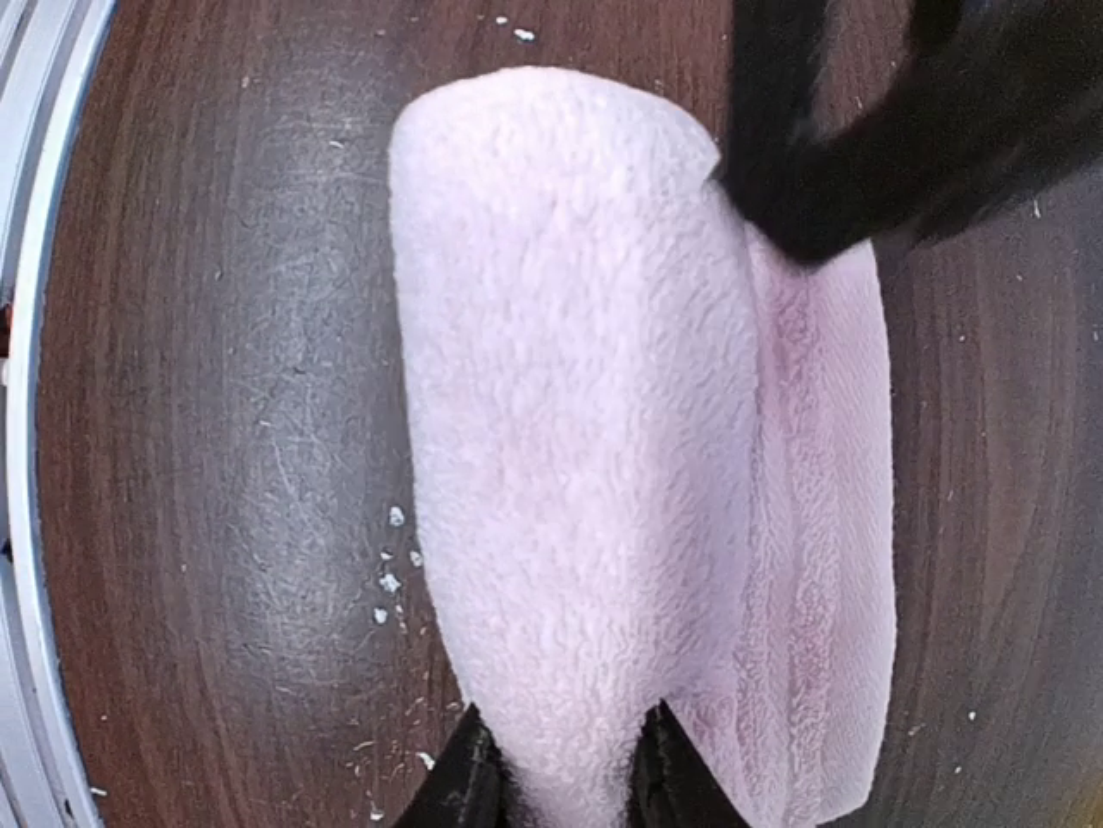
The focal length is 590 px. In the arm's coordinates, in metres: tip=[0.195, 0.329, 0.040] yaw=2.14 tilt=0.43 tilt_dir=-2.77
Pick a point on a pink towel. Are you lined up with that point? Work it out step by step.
Pink towel: pixel (648, 406)
Spot straight below the gripper: (569, 723)
Offset right in the image ≈ 0.009 m
Offset up in the image ≈ 0.055 m
Image right, in the arm's axes = (cos(yaw), sin(yaw)) = (cos(2.14), sin(2.14)) = (-0.539, 0.842)
Image up, in the arm's axes = (-sin(yaw), cos(yaw)) = (-0.842, -0.539)
Move = offset right × image right + offset up × image up = 0.009 × (-0.539, 0.842) + 0.055 × (-0.842, -0.539) = (-0.051, -0.022) m
New position = tip + move = (0.195, 0.329) + (-0.051, -0.022) = (0.144, 0.307) m
Length of the move = √((-0.051)² + (-0.022)²) = 0.056 m
Lined up (within 0.02 m)? 0.056 ≥ 0.02, so no
